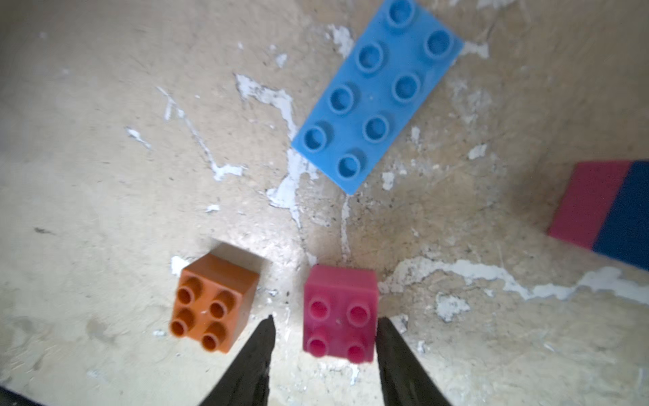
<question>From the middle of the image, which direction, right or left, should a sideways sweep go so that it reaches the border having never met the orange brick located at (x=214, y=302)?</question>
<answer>right</answer>
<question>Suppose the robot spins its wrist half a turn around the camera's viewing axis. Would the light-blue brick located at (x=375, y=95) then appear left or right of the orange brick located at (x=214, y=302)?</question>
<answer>left</answer>
